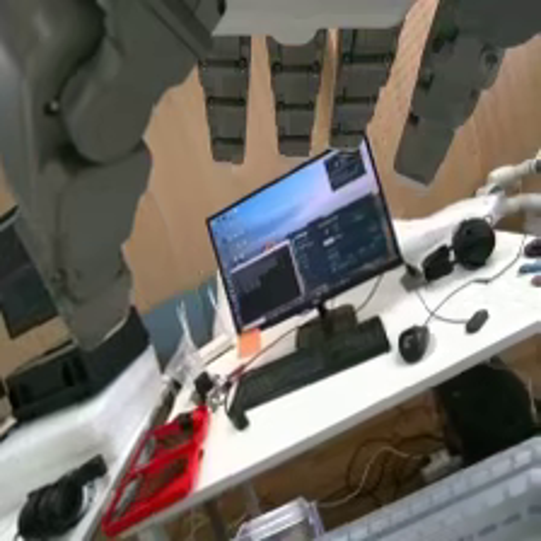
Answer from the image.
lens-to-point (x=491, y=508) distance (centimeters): 34.3
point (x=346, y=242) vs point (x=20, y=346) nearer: point (x=346, y=242)
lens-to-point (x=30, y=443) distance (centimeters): 97.0
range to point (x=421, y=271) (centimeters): 105.7
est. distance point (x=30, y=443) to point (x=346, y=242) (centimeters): 104.2
